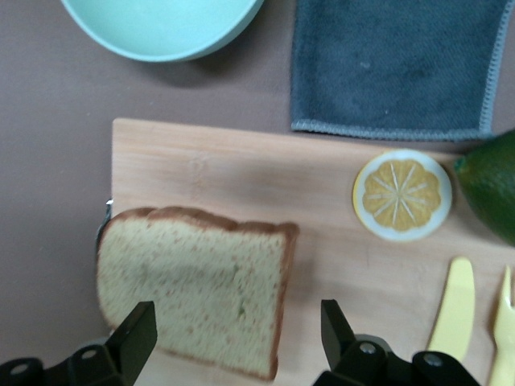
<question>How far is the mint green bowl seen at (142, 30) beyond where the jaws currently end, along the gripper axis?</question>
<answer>Looks like 5.7 cm.</answer>
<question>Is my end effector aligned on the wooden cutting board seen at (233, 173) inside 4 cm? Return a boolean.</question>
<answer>false</answer>
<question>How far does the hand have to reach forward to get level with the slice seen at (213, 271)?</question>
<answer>Estimated 5.2 cm.</answer>
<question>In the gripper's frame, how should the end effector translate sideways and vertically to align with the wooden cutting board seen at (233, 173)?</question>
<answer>You'd move 0.6 cm to the left and 6.8 cm up.</answer>
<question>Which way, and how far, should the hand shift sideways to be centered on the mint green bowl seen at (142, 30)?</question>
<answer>Around 6.5 cm to the left.</answer>
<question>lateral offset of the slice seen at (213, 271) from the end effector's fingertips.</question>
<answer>2.0 cm to the left, more or less.</answer>
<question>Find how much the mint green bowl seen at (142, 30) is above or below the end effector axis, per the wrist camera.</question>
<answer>16.2 cm up.</answer>
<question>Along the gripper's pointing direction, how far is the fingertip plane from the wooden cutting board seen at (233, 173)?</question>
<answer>Roughly 6.1 cm ahead of the tips.</answer>
